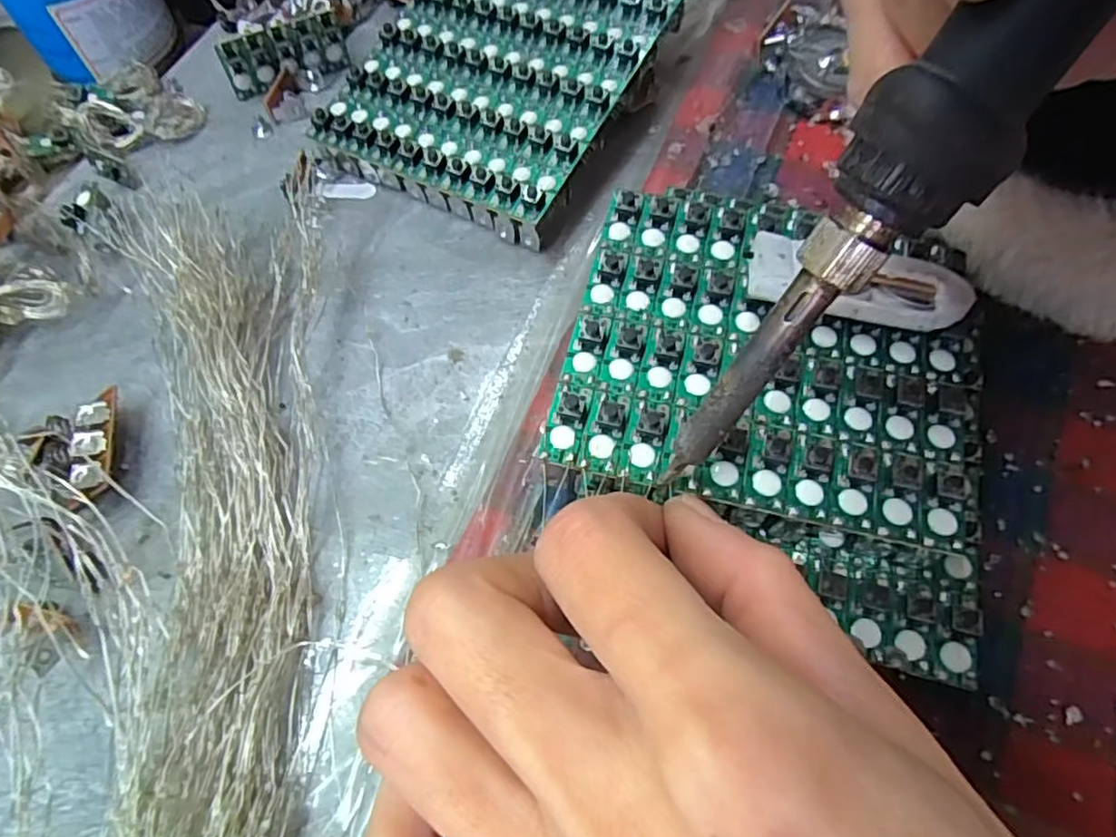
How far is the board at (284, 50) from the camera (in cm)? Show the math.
Opposite edges: (219, 60), (355, 25)
Actual size ≈ 5.4 cm
Size in pixels = √((355 - 219)² + (60 - 25)²) = 140 px
Focal length ≈ 630 px
Distance from the camera = focal length · actual size / size in pixels = 630 · 5.4 / 140 = 24.3 cm
